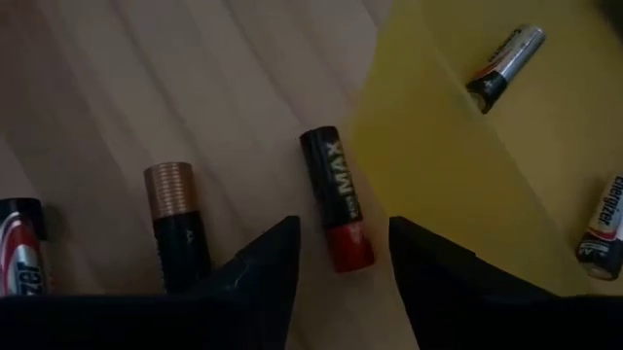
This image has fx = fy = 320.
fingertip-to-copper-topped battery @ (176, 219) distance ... 5.4cm
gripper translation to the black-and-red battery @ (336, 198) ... 0.3cm to the left, 1.2cm up and 0.1cm back
